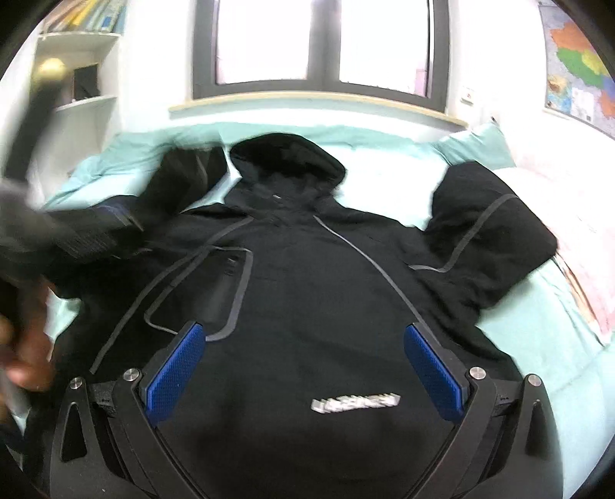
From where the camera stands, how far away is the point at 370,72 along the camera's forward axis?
812mm

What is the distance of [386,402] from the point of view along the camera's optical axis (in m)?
0.169

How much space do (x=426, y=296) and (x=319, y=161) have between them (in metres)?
0.362

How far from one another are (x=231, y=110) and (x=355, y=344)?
98.4 cm

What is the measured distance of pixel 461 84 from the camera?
2.282ft

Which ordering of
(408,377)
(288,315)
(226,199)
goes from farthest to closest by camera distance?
(226,199) → (288,315) → (408,377)

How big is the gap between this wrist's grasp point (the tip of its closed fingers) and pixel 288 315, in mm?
117

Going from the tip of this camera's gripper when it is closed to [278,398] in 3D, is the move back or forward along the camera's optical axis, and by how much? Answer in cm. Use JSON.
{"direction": "forward", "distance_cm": 4.3}

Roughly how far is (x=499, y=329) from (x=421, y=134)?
3.035 ft

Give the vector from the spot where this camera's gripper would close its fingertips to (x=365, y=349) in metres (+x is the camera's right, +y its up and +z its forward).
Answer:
(0.053, -0.050, 0.080)

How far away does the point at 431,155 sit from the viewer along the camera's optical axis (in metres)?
0.782

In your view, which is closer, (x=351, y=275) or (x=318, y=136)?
(x=351, y=275)

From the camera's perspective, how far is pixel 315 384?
18.4cm

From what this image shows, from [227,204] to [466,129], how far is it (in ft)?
3.602

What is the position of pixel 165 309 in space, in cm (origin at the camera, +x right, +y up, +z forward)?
(-16.0, -5.7, 22.9)

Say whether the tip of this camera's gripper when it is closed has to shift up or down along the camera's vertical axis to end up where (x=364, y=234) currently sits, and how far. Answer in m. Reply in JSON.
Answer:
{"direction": "up", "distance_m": 0.076}

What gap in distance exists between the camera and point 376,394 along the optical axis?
17.5cm

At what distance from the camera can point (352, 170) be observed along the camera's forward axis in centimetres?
62.7

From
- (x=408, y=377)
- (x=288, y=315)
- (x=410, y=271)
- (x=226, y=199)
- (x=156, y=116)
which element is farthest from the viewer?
(x=156, y=116)

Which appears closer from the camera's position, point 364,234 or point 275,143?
point 364,234

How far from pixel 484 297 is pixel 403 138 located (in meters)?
0.825

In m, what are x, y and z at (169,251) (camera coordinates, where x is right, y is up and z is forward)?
(-0.199, 0.010, 0.303)

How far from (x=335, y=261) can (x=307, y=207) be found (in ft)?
0.463

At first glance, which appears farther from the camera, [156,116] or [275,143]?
[156,116]

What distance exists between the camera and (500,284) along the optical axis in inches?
9.31

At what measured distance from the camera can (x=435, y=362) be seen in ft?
0.252

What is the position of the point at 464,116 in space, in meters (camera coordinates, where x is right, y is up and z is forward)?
(0.729, 0.662, 0.778)
